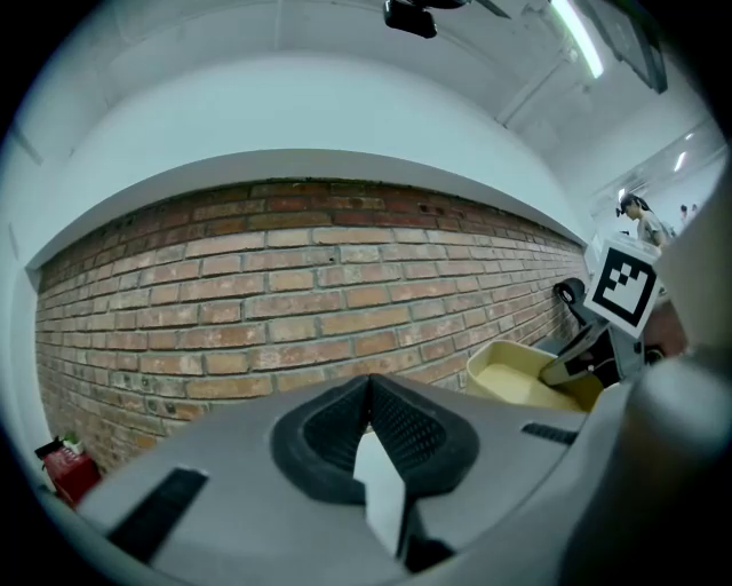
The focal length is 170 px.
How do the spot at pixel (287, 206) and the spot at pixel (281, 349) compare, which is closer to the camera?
spot at pixel (281, 349)
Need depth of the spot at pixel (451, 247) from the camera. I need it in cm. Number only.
55.0
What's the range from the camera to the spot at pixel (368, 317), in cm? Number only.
42.0
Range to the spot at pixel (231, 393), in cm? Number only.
29.6
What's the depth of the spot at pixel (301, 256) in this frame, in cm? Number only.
41.0
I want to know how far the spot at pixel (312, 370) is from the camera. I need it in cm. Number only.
35.8
